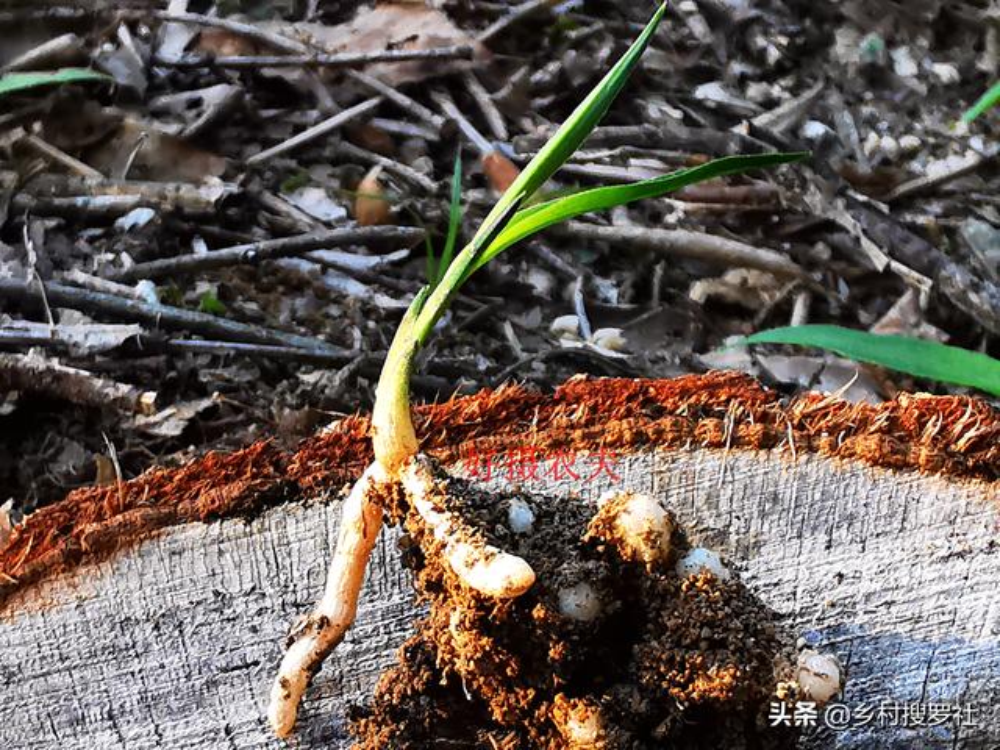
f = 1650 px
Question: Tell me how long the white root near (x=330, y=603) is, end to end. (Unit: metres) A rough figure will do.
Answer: 0.05m

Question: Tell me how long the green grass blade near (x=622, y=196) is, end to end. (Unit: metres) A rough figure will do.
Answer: 0.06m

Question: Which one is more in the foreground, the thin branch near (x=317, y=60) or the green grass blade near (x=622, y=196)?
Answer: the green grass blade

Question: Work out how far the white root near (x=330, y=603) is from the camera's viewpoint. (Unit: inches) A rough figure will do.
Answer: 12in

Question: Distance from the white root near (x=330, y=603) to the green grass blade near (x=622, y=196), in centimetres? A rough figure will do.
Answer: 9cm

